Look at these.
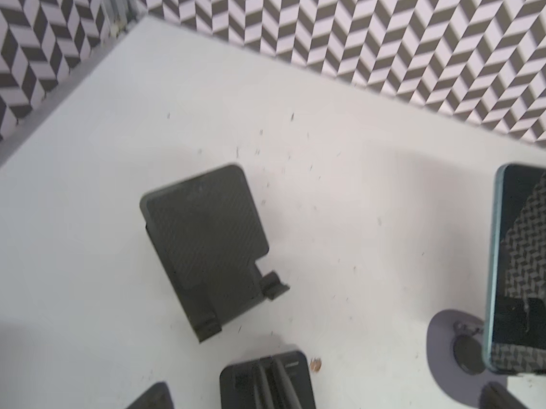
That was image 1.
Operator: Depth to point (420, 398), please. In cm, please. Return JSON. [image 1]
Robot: {"result_cm": 26}
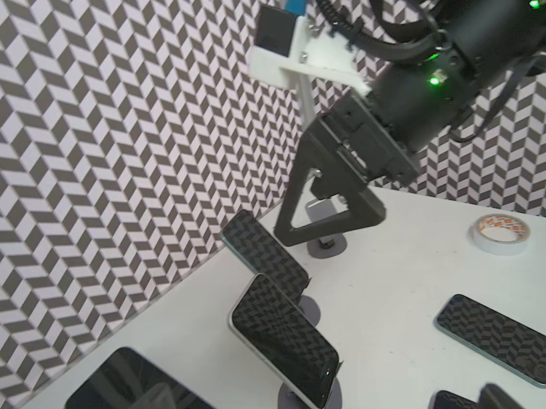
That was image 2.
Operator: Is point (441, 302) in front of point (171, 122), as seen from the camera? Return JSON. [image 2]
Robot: {"result": true}
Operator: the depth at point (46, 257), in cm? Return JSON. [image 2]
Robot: {"result_cm": 55}
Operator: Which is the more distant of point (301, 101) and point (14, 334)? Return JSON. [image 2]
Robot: {"result": "point (301, 101)"}
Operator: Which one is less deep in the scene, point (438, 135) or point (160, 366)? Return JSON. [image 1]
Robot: {"result": "point (160, 366)"}
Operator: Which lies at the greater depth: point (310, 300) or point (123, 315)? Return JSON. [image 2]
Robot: {"result": "point (123, 315)"}
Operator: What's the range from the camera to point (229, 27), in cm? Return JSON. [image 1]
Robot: {"result_cm": 51}
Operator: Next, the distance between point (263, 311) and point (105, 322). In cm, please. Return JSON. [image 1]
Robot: {"result_cm": 13}
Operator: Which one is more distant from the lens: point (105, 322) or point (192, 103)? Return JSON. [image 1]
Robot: {"result": "point (192, 103)"}
